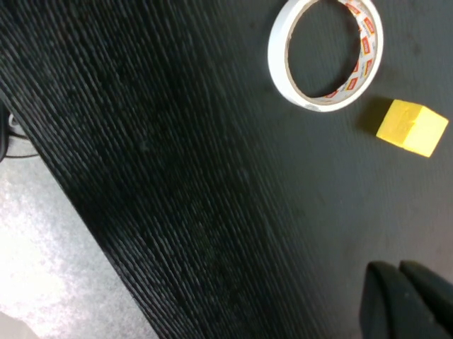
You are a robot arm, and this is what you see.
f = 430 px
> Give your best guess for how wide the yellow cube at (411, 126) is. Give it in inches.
I'd say 2.1 in.
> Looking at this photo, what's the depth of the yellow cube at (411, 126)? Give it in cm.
I'd estimate 38.9 cm.
